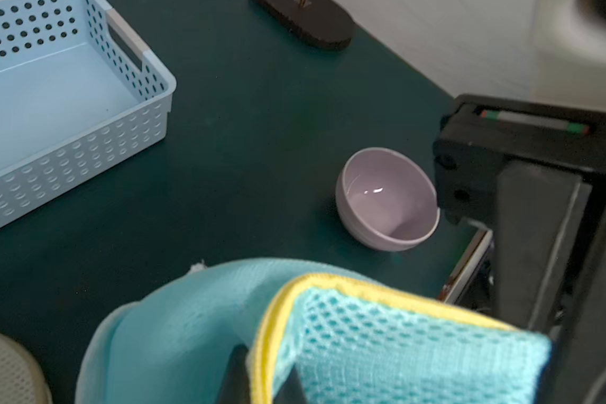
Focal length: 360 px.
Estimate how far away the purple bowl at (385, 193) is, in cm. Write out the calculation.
True size ≈ 11.3 cm
Opposite edges: (363, 244), (410, 160)
Size in the image = √((410 − 363)² + (244 − 160)²) = 96 px
Depth = focal length × true size / size in the image = 360 × 11.3 / 96 = 42.4 cm
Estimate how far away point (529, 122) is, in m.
0.132
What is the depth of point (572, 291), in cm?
10.9
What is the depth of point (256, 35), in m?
0.588
